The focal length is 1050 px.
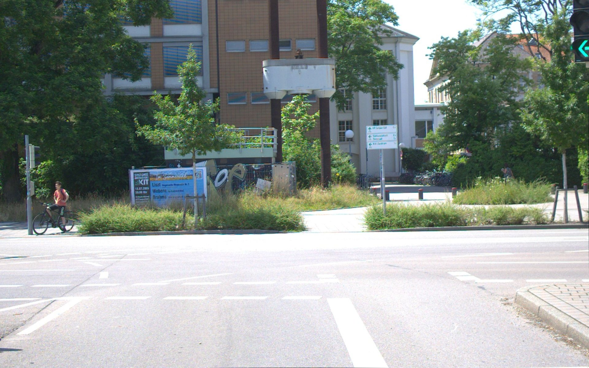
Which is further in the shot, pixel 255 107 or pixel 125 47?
pixel 255 107

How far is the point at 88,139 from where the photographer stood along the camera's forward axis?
4710 centimetres

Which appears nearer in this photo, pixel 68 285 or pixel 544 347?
pixel 544 347

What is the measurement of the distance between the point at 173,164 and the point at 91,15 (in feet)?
30.8

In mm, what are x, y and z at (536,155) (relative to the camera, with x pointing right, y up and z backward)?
(14917, 1534, -64303)

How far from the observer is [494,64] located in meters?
73.2

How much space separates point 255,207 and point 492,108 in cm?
3159

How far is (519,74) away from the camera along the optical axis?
236 ft

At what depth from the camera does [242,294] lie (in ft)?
41.0

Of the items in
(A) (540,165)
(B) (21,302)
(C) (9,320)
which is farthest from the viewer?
(A) (540,165)

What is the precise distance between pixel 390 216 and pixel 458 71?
4070cm

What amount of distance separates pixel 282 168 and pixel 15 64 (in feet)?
42.2

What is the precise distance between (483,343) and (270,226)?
25931mm

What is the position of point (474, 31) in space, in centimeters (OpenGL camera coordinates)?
(1138, 927, -6565)

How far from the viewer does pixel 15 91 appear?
1811 inches

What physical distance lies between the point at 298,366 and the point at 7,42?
39.4 meters

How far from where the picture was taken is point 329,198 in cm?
4471

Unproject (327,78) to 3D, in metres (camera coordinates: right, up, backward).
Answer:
(1.71, 4.99, -51.58)

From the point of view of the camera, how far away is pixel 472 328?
31.5ft

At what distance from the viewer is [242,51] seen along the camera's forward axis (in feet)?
240

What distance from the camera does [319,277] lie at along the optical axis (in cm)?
1453

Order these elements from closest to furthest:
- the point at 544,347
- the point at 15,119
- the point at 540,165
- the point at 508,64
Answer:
the point at 544,347, the point at 15,119, the point at 540,165, the point at 508,64

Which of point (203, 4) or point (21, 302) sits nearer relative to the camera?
point (21, 302)
